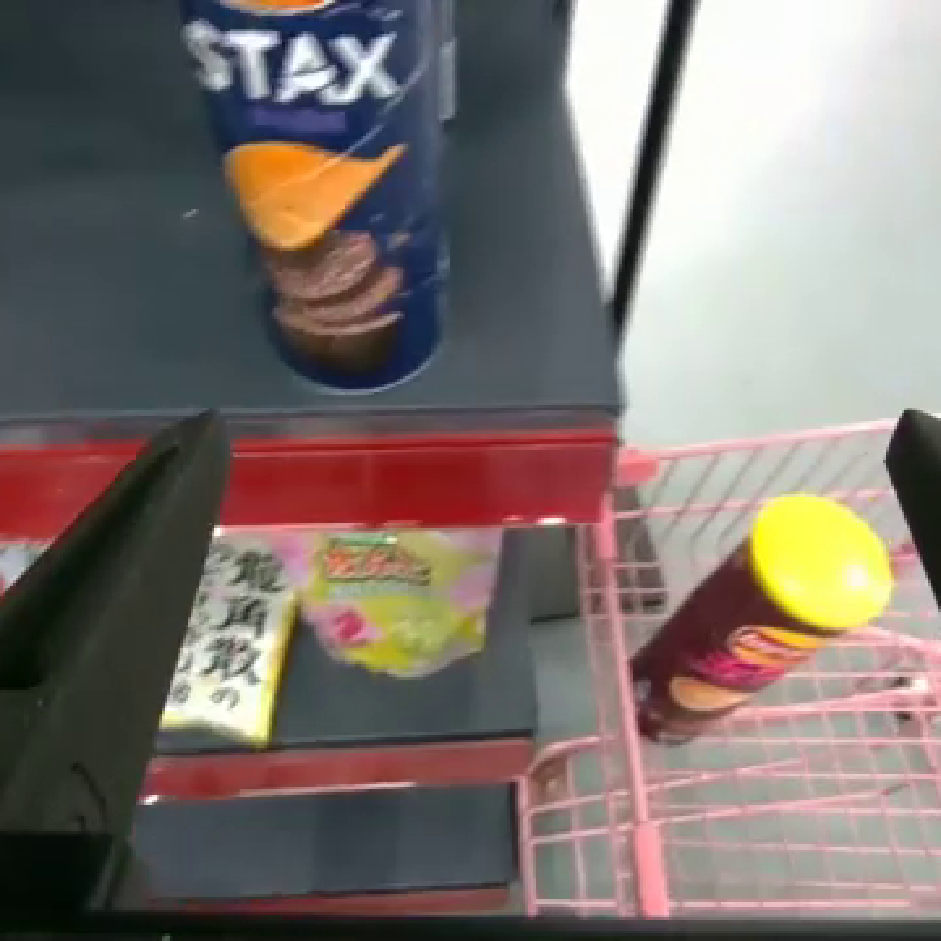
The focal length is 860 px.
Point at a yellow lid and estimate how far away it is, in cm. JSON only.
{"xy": [819, 550], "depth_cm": 40.2}
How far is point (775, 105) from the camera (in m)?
2.003
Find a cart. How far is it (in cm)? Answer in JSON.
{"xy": [832, 811], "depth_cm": 108.4}
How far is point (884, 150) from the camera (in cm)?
193.1
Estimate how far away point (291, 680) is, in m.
0.667
